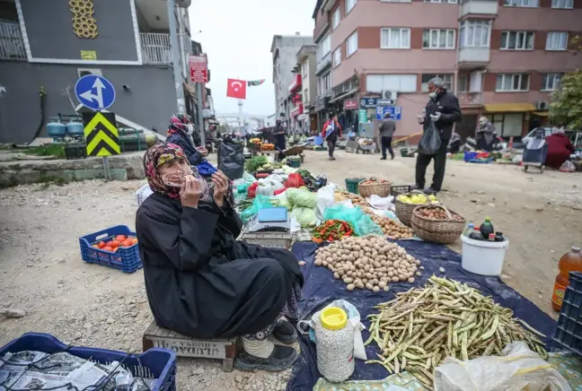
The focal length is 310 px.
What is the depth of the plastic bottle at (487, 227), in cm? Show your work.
Opposite edges: (485, 218), (491, 239)
True size ≈ 22.4 cm
Size in the image = √((491 − 485)² + (239 − 218)²) = 22 px
Depth = focal length × true size / size in the image = 310 × 22.4 / 22 = 315.6 cm
